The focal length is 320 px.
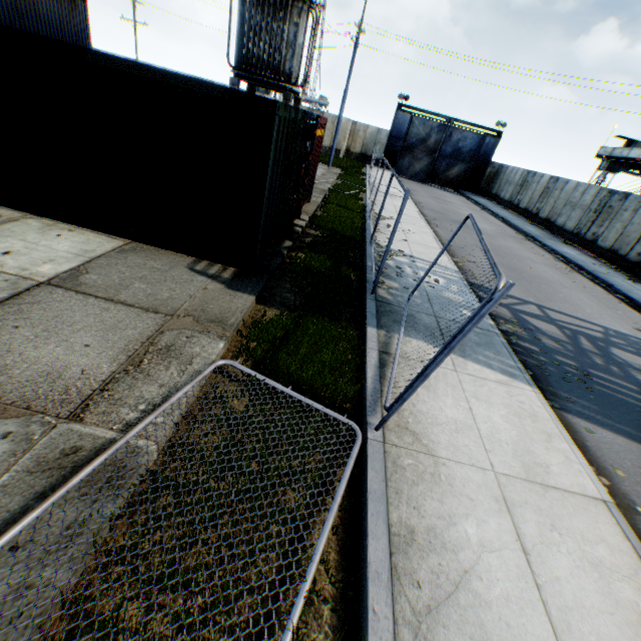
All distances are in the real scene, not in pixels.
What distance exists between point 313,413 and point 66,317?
3497 mm

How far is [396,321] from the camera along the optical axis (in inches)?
248

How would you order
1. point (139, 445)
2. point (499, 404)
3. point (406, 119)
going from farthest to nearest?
point (406, 119) → point (499, 404) → point (139, 445)

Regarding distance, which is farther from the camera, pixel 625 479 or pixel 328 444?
pixel 625 479

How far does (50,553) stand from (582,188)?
2836cm

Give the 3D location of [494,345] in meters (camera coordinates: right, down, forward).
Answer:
(3.47, 0.49, 6.40)

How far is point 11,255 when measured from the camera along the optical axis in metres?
5.13

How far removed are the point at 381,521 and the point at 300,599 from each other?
96 cm

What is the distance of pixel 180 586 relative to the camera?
7.31 feet

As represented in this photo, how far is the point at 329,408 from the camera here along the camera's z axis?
4.15 meters

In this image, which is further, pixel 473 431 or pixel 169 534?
pixel 473 431

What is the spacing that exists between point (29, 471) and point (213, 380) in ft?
5.66

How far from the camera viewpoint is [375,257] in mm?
8898

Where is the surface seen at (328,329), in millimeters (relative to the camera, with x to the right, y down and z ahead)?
(131, 148, 5570)

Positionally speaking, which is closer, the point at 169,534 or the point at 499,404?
the point at 169,534

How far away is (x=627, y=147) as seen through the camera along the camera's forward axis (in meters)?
31.4

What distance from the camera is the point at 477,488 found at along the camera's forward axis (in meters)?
3.50

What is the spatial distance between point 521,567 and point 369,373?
259 centimetres

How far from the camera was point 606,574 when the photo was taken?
3025mm

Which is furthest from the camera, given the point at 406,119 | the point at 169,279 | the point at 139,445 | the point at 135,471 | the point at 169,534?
the point at 406,119

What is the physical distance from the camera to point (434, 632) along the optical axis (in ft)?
7.75

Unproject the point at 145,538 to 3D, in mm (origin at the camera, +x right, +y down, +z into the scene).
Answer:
(-1296, 1616, 2377)

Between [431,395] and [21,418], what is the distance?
4.69 meters
